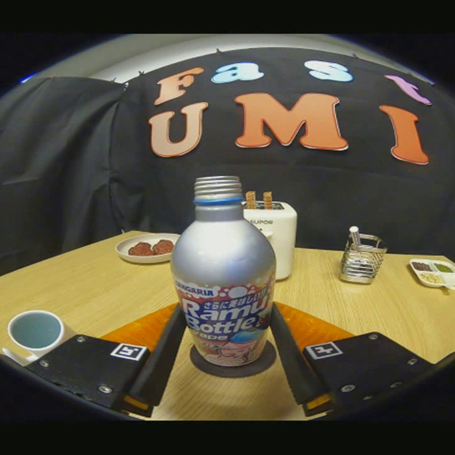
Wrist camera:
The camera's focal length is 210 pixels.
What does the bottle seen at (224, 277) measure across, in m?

0.059

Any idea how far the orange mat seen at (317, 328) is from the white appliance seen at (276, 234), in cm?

27.5

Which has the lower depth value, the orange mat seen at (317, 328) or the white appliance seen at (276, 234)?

orange mat

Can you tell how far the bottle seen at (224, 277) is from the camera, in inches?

4.0

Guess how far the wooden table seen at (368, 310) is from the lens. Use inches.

10.3

